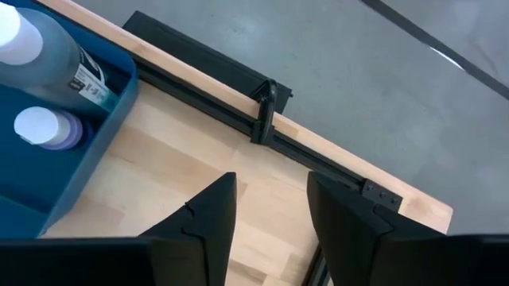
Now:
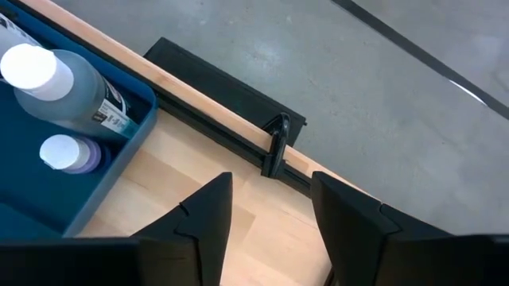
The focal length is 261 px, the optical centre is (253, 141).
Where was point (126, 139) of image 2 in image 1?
[107, 112]
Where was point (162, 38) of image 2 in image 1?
[137, 12]
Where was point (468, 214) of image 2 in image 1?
[447, 177]
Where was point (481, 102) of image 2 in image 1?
[460, 68]
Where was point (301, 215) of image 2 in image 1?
[291, 180]
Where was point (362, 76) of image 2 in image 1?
[345, 46]
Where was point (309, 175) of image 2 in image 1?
[299, 141]
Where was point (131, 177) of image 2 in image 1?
[117, 152]
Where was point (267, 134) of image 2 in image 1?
[255, 102]
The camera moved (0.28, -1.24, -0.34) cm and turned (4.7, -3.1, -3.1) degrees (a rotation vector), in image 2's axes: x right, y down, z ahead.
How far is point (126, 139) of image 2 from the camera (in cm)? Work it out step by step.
Same point in image 1: (107, 112)
Lens distortion: small
Corrected for the turn = (107, 112) rotated by (-4.7, 3.1, 3.1) degrees = (127, 127)
Shift in y = 127 - 139 = -12 px
Pixels from centre = 127 - 141 = -14 px
Depth = (focal length × move down - pixels from centre × move ahead) / shift = (261 × (-1.24) - (-14) × (-0.34)) / (-12) = (-323.64 - 4.76) / (-12) = -328.4 / (-12) = 27.4 cm
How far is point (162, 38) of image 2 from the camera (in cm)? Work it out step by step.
Same point in image 1: (137, 12)
Lens distortion: small
Corrected for the turn = (137, 12) rotated by (-4.7, 3.1, 3.1) degrees = (163, 35)
Shift in y = 35 - 38 = -3 px, too small to triangulate
Depth ≈ 68.4 cm
